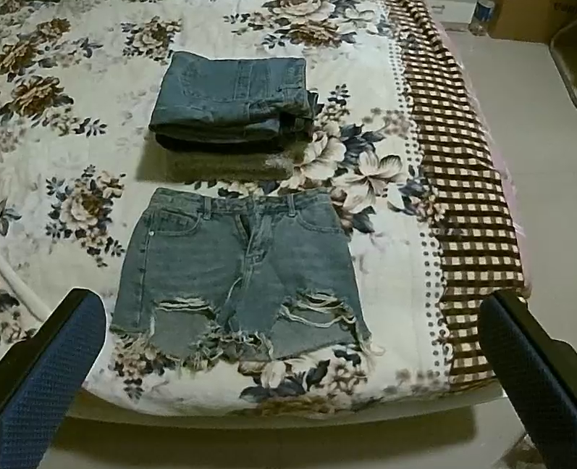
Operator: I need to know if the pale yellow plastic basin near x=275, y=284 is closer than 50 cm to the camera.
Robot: I don't see the pale yellow plastic basin anywhere in the frame.
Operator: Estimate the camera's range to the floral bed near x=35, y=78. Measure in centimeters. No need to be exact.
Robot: The range from the camera to the floral bed near x=35, y=78 is 106 cm.
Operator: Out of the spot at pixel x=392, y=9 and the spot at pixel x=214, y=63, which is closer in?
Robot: Between the spot at pixel x=392, y=9 and the spot at pixel x=214, y=63, the lens is nearest to the spot at pixel x=214, y=63.
